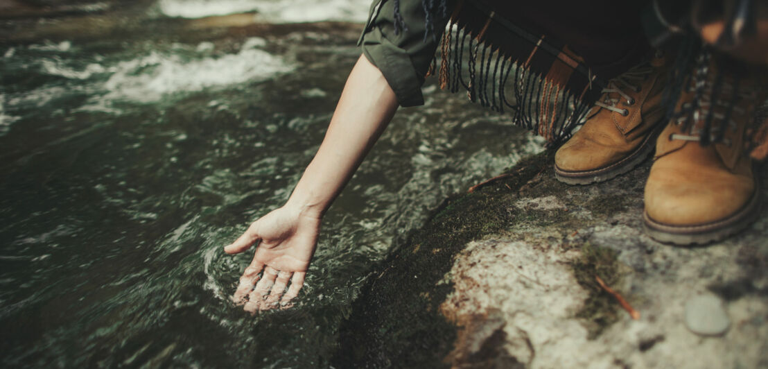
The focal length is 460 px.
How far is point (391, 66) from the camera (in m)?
0.577
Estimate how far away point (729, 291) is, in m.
0.477
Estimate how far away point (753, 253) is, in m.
0.498
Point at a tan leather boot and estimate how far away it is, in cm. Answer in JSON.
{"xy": [616, 128], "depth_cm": 71.2}
